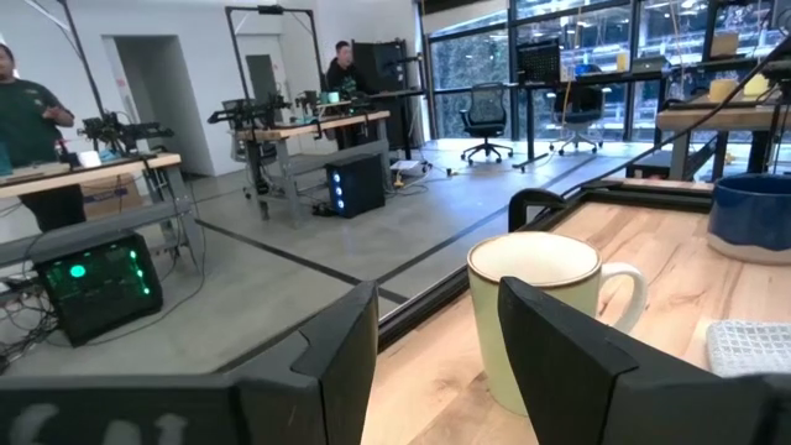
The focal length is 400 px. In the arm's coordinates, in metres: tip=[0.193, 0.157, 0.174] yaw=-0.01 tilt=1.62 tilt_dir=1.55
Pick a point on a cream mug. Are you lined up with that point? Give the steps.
Cream mug: at (550, 260)
Spot straight below the gripper: below the picture
Offset right in the picture ≈ 0.091 m
Offset up in the picture ≈ 0.165 m
Picture right, in the arm's axes = (cos(yaw), sin(yaw)) = (cos(-0.01), sin(-0.01)) = (1.000, -0.010)
Picture up, in the arm's axes = (-sin(yaw), cos(yaw)) = (0.010, 1.000)
Move = offset right × picture right + offset up × picture up = 0.091 × (1.000, -0.010) + 0.165 × (0.010, 1.000) = (0.093, 0.164) m
Target = tip + move = (0.193, 0.157) + (0.093, 0.164) = (0.286, 0.321) m
Distance to move = √(0.093² + 0.164²) = 0.189 m
Lined up (within 0.02 m)? 0.189 ≥ 0.02, so no
